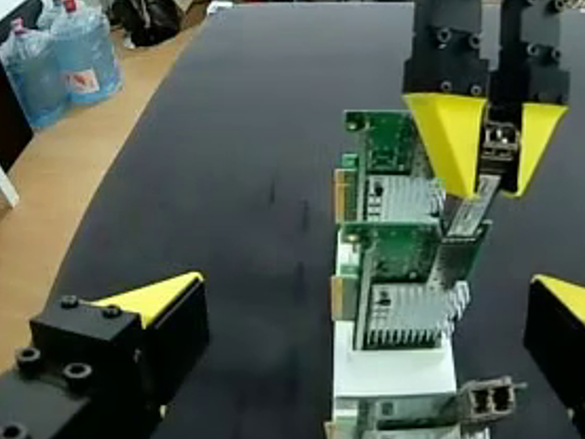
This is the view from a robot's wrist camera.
Depth comparison of pixel [385, 290] and the module at [501, 155]: the farther is pixel [385, 290].
The z-distance from the camera to pixel [108, 121] is 1786 millimetres.
The scene depth at pixel [165, 161] is 449 millimetres.
Of the two, pixel [237, 214] and pixel [239, 372], the one nearest the camera is pixel [239, 372].
The scene depth at pixel [478, 338] is 292 millimetres.
